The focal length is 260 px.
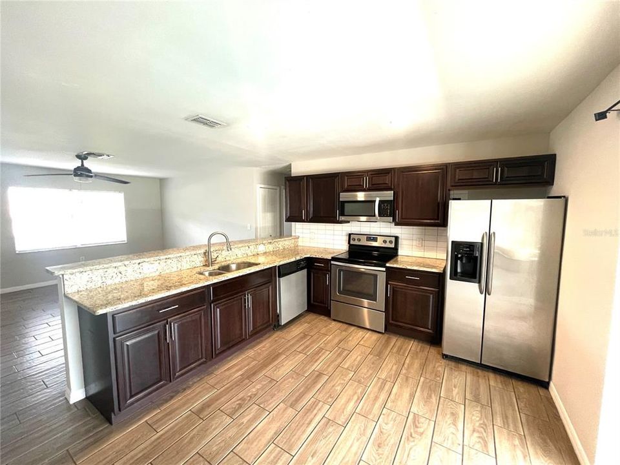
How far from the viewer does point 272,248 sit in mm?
3961

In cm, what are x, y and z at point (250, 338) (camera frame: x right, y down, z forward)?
(-68, 122, 294)

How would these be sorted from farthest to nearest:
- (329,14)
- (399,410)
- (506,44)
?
1. (399,410)
2. (506,44)
3. (329,14)

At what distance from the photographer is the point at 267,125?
2.60m

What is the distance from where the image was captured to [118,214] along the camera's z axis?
21.8 ft

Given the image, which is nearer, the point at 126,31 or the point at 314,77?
the point at 126,31

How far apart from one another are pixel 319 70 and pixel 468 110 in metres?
1.43

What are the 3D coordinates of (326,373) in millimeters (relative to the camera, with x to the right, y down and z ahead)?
(160, 1369, 2480)

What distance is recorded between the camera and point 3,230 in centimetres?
484

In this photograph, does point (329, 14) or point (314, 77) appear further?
point (314, 77)

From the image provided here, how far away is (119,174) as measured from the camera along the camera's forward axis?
20.9 feet

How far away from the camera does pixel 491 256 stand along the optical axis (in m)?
2.41

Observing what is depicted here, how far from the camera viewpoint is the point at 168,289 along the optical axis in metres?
2.10

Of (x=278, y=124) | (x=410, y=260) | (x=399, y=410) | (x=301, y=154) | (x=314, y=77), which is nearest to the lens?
(x=314, y=77)

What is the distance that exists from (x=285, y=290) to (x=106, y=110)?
258 centimetres

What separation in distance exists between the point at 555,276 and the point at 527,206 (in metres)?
0.64

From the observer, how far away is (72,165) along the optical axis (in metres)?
4.82

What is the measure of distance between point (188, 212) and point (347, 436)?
6.34 metres

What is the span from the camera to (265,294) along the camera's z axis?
3086mm

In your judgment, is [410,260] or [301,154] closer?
[410,260]

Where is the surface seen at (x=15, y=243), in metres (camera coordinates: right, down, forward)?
(-5.76, 0.22, 5.00)

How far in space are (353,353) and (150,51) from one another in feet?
9.93

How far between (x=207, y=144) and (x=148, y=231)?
5.17 m
